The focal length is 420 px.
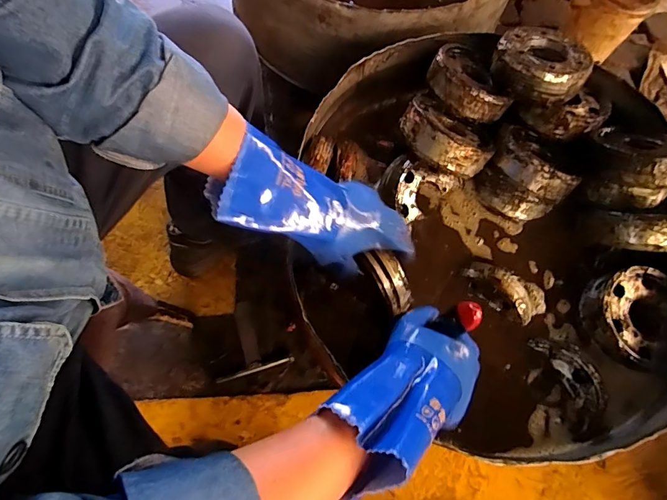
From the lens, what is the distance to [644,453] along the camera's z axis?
706 millimetres

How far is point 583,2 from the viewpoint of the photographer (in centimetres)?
83.1

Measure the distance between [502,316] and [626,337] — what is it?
13.3 centimetres

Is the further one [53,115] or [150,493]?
[53,115]

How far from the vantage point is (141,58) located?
303 millimetres

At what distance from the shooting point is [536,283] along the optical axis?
0.522 m

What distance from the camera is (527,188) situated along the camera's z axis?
52.2 cm

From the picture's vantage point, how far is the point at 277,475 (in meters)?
0.263

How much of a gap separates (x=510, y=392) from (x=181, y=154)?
0.429m

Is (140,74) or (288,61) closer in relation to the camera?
(140,74)

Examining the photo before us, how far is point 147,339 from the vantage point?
742 mm

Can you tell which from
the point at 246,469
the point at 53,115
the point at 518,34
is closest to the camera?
the point at 246,469

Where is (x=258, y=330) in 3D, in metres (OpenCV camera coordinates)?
(-0.138, 0.148, 0.766)

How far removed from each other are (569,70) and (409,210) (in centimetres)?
25.3

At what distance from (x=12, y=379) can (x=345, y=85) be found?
0.492 metres

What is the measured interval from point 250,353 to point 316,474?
486 millimetres

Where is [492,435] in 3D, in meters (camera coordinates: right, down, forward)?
(0.176, 0.204, 0.462)

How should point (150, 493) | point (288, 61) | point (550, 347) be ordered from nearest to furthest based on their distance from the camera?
point (150, 493) → point (550, 347) → point (288, 61)

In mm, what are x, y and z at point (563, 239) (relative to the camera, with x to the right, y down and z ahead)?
(298, -13, 544)

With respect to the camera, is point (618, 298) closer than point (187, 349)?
Yes

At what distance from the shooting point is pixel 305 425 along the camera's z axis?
0.990 ft

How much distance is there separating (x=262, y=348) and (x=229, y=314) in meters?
0.091

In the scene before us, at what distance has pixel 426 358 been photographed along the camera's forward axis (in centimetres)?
35.0
